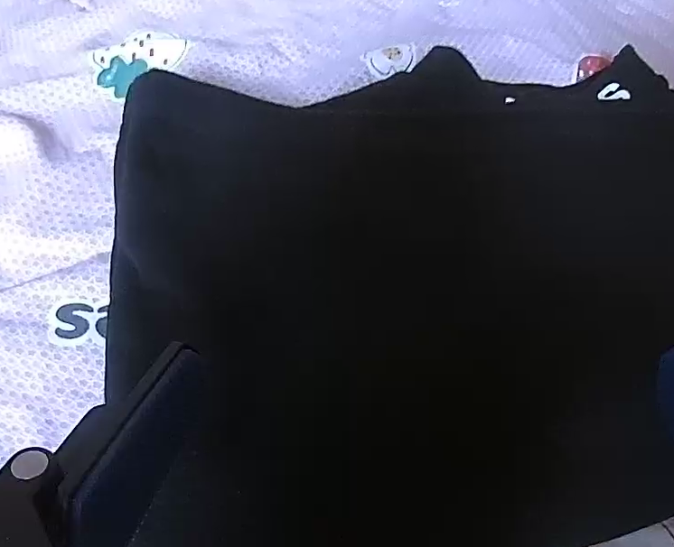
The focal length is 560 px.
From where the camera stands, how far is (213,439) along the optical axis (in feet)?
0.543

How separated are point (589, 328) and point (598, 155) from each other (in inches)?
4.23

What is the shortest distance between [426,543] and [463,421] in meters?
0.044

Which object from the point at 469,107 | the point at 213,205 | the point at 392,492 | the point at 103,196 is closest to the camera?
the point at 392,492

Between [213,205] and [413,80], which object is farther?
[413,80]

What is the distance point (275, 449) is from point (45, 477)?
0.329 feet

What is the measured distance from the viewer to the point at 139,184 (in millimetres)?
210

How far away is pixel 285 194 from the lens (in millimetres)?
226

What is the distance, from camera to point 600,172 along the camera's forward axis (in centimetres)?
25.0

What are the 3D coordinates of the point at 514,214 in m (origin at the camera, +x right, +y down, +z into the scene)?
(0.076, -0.025, 0.230)

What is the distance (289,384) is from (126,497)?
0.098 metres

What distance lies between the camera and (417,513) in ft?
0.526

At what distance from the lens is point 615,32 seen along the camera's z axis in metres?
0.367

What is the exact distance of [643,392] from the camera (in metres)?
0.183

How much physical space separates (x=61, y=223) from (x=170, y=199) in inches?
2.54

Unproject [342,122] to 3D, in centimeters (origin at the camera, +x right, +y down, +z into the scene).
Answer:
(0.2, -7.1, 25.6)

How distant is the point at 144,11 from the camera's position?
336 mm

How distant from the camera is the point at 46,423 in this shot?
18.2 cm

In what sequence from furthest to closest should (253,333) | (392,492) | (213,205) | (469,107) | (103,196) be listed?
(469,107), (103,196), (213,205), (253,333), (392,492)

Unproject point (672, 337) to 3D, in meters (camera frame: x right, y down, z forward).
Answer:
(0.134, 0.030, 0.196)

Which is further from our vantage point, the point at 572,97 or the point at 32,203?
the point at 572,97

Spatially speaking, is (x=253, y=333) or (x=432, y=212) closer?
(x=253, y=333)

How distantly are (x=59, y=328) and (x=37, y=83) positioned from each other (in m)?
0.156
